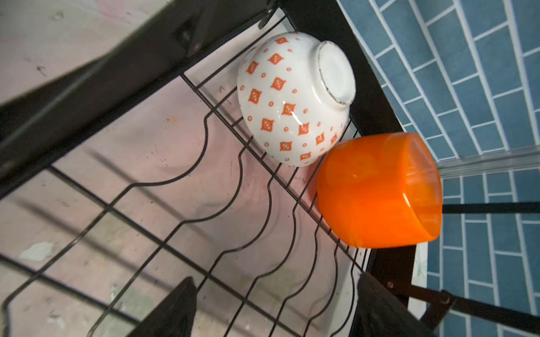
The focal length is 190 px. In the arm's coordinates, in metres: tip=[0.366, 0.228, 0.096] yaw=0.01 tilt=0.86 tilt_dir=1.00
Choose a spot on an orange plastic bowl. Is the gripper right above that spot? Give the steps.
Orange plastic bowl: pixel (379, 191)
Spot straight below the gripper: (222, 259)
Error right in the image ≈ 0.107 m
Error up in the image ≈ 0.052 m
Image right, in the arm's axes = (cos(yaw), sin(yaw)) = (cos(0.01), sin(0.01)) = (1.000, 0.010)
Image up, in the arm's axes = (-sin(yaw), cos(yaw)) = (-0.010, 1.000)
Move = error right × image right + error up × image up = 0.107 × (1.000, 0.010) + 0.052 × (-0.010, 1.000) = (0.106, 0.053) m
Goal = tip + move = (0.366, 0.228) + (0.106, 0.053) = (0.472, 0.281) m
Distance to move = √(0.106² + 0.053²) = 0.119 m
Lined up (within 0.02 m)? 0.119 ≥ 0.02, so no
